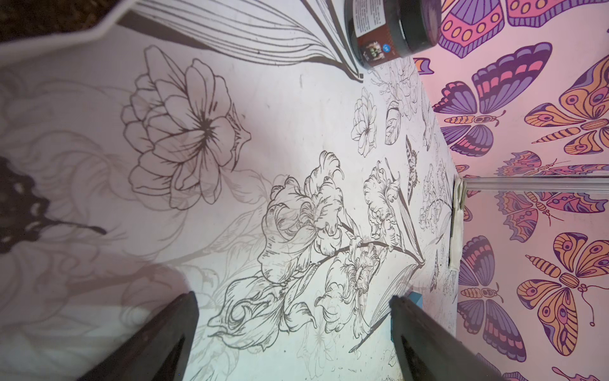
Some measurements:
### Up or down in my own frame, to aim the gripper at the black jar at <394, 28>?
up

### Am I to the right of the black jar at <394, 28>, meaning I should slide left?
no

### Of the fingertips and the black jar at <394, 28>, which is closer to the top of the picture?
the black jar at <394, 28>

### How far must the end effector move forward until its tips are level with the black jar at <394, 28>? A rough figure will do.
0.14 m

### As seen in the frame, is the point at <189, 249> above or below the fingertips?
above

